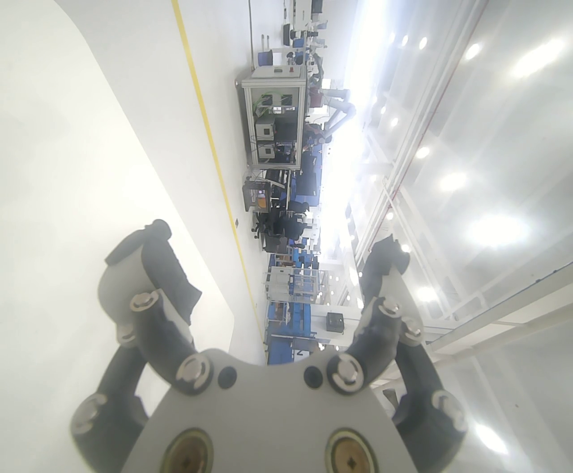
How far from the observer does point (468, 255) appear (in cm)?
427.0

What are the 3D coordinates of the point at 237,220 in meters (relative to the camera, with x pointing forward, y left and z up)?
(3.053, 0.584, 0.226)

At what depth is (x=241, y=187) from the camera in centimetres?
314.9

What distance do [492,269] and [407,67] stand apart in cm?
488.7

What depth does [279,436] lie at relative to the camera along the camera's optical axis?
1.97 inches

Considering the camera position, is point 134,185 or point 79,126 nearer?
point 79,126

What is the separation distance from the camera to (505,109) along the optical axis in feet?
11.078

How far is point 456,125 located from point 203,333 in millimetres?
6022

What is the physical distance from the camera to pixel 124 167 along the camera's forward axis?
306 mm

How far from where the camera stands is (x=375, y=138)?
19.430ft

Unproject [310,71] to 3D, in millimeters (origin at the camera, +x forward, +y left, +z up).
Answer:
(3298, -578, 2690)

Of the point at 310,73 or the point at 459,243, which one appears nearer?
the point at 310,73

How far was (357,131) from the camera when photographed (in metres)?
5.478

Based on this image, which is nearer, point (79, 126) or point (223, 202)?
point (79, 126)

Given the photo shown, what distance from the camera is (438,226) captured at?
4.870 meters

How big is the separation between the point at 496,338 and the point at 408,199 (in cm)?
354.7

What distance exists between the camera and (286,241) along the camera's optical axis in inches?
187.85

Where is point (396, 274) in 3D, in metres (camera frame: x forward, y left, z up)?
(0.096, -0.058, -0.019)

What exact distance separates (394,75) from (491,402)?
734.1 centimetres

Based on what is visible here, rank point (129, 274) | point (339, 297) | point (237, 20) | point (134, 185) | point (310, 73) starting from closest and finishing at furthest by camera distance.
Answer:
point (129, 274) < point (134, 185) < point (237, 20) < point (310, 73) < point (339, 297)

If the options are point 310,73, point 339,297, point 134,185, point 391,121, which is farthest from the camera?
point 339,297

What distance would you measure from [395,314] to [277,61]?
4.937m

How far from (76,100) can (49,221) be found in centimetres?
14.6
